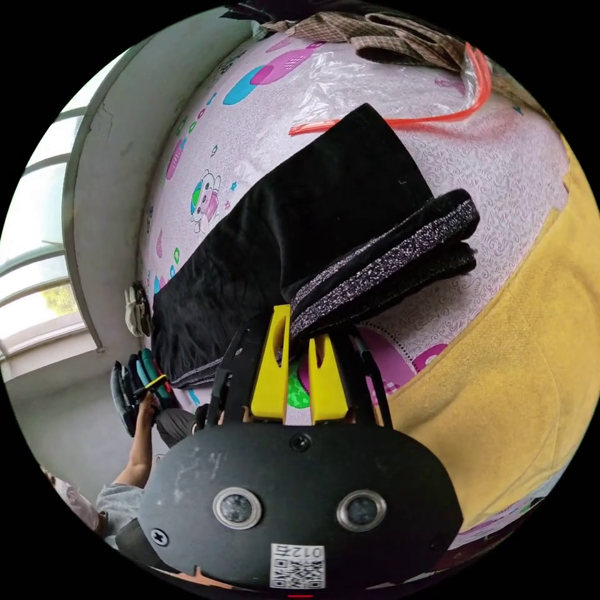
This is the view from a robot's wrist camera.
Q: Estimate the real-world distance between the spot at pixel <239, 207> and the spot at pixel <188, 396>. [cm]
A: Roughly 87.1 cm.
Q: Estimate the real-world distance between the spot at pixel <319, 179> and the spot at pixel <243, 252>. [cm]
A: Roughly 15.4 cm.
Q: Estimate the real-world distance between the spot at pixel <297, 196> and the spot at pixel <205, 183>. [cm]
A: Roughly 28.3 cm.
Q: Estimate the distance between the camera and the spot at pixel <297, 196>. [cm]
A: Close to 18.7 cm.
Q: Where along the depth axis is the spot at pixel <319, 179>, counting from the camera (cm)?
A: The depth is 16.9 cm.
